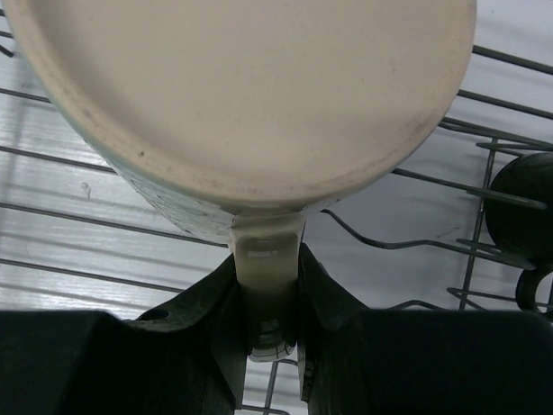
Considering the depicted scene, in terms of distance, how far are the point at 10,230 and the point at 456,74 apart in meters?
0.25

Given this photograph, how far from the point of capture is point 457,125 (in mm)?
234

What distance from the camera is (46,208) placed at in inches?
8.52

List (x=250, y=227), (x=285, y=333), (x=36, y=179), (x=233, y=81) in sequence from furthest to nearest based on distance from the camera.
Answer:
(x=36, y=179) → (x=285, y=333) → (x=250, y=227) → (x=233, y=81)

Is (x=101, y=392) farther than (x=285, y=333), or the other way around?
(x=285, y=333)

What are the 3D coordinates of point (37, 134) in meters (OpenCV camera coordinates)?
(-0.144, -0.044, 0.216)

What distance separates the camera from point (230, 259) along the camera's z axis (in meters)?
0.12

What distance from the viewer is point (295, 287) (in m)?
0.11

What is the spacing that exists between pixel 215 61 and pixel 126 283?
0.632 ft

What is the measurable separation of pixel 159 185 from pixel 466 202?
0.23 m

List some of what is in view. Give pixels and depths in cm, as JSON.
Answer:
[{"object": "cream patterned mug", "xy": [252, 91], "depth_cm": 6.0}, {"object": "small dark brown cup", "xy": [530, 217], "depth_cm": 18.7}]

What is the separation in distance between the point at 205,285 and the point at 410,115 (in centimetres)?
6.7

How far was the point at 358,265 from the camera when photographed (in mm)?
232

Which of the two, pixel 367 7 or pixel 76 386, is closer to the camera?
pixel 76 386

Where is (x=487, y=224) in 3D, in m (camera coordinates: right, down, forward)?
(0.134, 0.011, 0.219)

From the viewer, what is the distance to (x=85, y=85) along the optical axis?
57 millimetres

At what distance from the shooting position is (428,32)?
6.6 cm

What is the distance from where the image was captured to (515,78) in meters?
0.24
